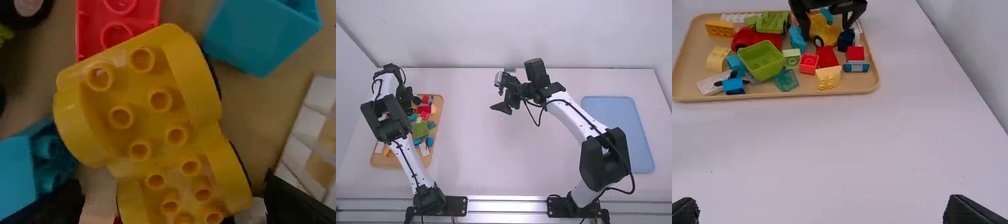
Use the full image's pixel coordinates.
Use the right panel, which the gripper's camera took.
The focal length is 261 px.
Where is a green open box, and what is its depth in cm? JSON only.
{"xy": [762, 61], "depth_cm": 47.5}
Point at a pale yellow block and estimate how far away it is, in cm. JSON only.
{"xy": [829, 77], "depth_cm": 45.2}
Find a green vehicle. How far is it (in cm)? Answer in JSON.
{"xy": [771, 22], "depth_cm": 53.6}
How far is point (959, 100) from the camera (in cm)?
47.0
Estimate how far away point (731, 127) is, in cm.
41.3
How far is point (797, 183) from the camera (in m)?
0.36
